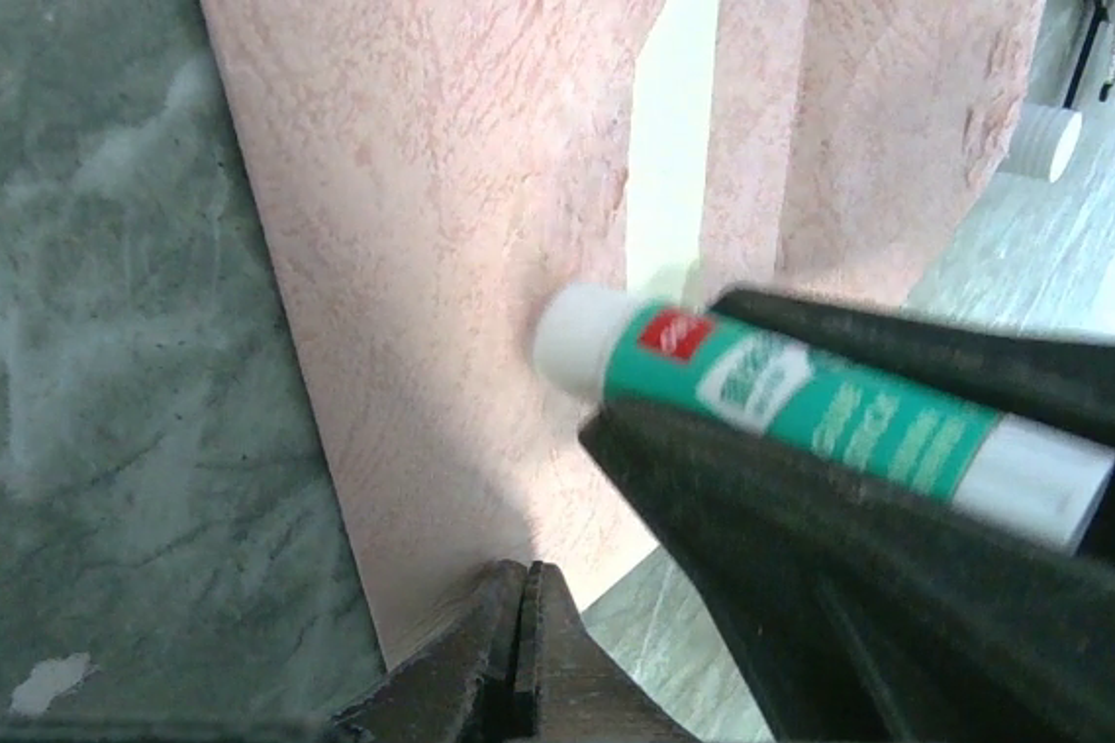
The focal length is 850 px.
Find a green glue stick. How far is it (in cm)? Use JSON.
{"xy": [622, 347], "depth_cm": 11.6}
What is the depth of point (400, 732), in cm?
7.6
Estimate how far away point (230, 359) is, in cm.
9.3
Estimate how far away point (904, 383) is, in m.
0.10
